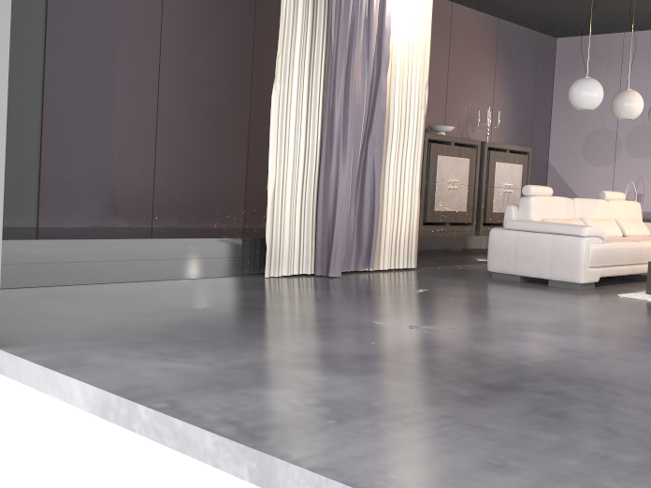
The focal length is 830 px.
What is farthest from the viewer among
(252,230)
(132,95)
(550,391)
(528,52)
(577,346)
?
(528,52)

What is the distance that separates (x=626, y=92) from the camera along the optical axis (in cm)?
784

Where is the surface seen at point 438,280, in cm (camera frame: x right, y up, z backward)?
(95, -31, -691)

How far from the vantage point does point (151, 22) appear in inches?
270

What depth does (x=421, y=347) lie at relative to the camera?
156 inches

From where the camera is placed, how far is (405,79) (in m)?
7.44

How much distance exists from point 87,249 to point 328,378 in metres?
2.83

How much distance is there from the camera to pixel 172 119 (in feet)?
23.3

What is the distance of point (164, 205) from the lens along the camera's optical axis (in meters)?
7.12

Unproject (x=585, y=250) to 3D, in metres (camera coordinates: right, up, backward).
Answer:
(2.13, -0.05, -6.71)

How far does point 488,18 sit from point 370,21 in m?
3.94

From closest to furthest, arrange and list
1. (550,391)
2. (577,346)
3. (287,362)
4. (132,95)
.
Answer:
1. (550,391)
2. (287,362)
3. (577,346)
4. (132,95)

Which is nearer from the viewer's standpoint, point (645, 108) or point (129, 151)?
point (129, 151)

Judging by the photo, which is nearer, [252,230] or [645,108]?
[252,230]

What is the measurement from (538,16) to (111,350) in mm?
8186

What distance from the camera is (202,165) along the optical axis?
24.2ft

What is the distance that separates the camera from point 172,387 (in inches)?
117

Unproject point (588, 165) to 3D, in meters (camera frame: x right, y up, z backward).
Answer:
(3.60, 1.07, -11.15)

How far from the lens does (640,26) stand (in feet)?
33.9

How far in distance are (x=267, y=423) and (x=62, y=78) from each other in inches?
180

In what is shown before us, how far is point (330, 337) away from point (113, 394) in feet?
4.71

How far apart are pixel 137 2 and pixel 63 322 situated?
11.5 feet

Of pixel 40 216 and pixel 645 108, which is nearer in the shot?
pixel 40 216
